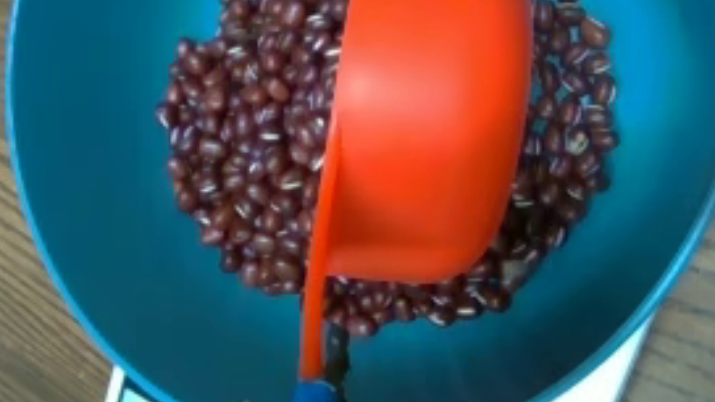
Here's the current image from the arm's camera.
Between the surface at [274, 282] and the surface at [574, 130], the distance is 8.6 centimetres.
Between the surface at [605, 85] and the surface at [398, 290], the distance is 7.4 centimetres.
Between the surface at [498, 250] and the surface at [411, 80], the distance is 8.5 centimetres.
In this image, the depth of the surface at [398, 290] is roughly 22.5 centimetres.
Seen from the camera, the surface at [390, 342] lies at a depth of 22.1 centimetres.
